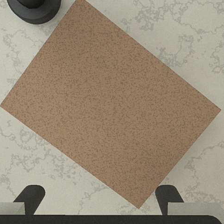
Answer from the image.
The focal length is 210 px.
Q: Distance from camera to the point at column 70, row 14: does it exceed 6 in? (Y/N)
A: Y
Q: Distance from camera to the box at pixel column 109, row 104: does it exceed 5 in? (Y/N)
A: Y
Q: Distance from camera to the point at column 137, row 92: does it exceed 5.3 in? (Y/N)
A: Y
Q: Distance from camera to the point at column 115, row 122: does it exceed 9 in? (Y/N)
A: Y
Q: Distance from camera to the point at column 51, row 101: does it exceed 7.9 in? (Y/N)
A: Y
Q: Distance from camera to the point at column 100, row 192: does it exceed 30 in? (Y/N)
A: N
